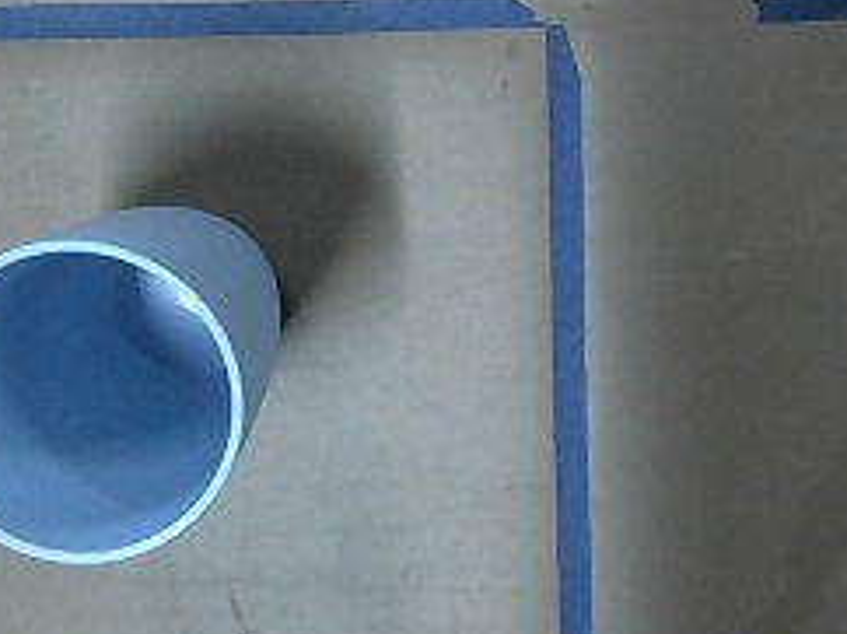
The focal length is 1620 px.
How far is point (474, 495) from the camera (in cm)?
49.3
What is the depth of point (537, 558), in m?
0.495
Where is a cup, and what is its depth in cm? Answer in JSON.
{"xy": [96, 369], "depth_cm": 47.0}
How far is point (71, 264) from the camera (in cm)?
46.9
